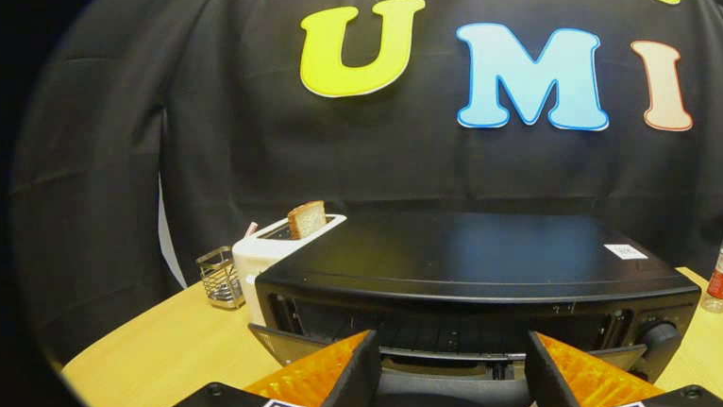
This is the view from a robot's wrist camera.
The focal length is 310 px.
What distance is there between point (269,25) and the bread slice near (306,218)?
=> 74.1 cm.
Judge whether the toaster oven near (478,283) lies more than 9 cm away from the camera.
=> Yep.
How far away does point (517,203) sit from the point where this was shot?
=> 59.6 cm.
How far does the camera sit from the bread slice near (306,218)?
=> 46.7 cm.
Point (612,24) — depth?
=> 47.9 cm.
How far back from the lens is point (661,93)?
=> 45.4 cm.
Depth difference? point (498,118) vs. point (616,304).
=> 46.6 cm.
